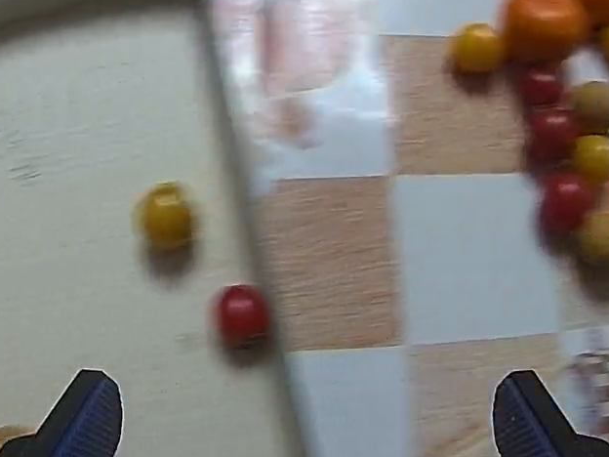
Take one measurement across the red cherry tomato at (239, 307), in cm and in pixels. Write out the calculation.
Real size ≈ 2.2 cm
Edge pixels: (234, 285), (250, 349)
Size in the image = √((250 − 234)² + (349 − 285)²) = 66 px
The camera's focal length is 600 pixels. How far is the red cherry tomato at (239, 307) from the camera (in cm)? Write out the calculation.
Depth = focal length × real size ÷ size in the image = 600 × 2.2 ÷ 66 = 20.0 cm
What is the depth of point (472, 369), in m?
0.214
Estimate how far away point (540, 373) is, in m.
0.214
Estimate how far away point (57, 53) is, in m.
0.239
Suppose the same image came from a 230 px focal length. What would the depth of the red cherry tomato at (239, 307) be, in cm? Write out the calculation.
Depth = focal length × real size ÷ size in the image = 230 × 2.2 ÷ 66 = 7.7 cm
